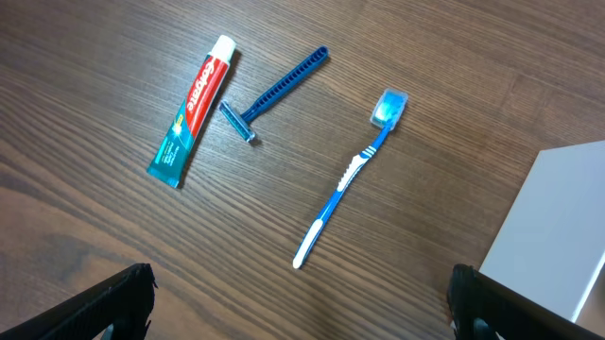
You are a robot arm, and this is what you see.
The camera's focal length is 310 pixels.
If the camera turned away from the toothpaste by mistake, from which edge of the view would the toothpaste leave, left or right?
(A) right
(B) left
(B) left
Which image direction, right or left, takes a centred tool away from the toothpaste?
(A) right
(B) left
(A) right
